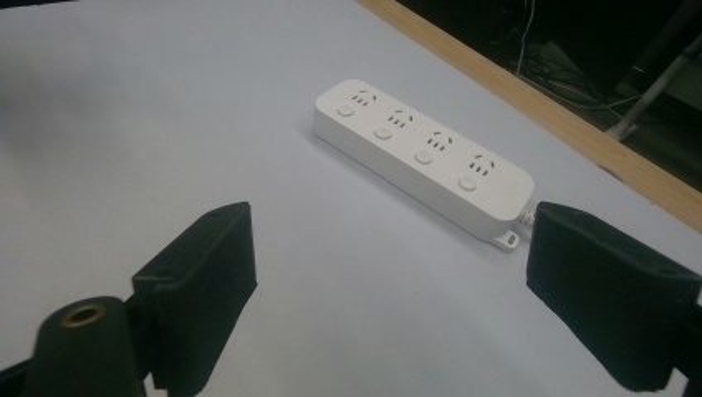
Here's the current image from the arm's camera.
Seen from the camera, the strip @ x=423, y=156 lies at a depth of 29.5 cm.
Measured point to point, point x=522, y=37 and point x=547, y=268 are 196.3 cm apart.
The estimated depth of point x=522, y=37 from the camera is 170.9 cm.
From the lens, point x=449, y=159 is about 29.9 cm away.
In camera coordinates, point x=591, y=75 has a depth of 159.6 cm.
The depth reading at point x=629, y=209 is 33.2 cm.
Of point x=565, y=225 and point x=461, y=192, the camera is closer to point x=565, y=225.
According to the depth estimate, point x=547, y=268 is 9.1 cm from the camera.
